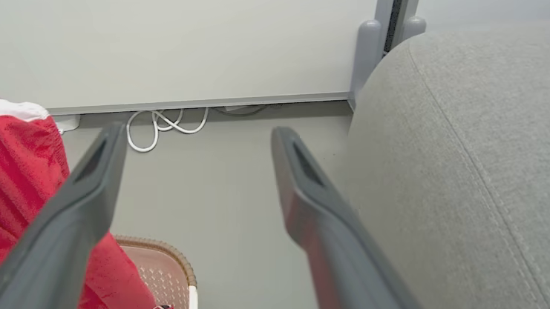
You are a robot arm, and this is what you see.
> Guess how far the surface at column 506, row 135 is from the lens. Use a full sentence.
The camera is separated from the surface at column 506, row 135 by 30.5 cm.
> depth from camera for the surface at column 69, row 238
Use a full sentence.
From where the picture was taken, the surface at column 69, row 238 is about 6.7 cm away.
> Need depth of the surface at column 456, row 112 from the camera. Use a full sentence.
The depth of the surface at column 456, row 112 is 34.1 cm.
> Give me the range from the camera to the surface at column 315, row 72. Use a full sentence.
In this image, the depth of the surface at column 315, row 72 is roughly 77.3 cm.
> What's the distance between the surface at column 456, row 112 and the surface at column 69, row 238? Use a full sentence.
The distance separating the surface at column 456, row 112 and the surface at column 69, row 238 is roughly 34.0 cm.
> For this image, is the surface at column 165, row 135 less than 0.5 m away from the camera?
No.
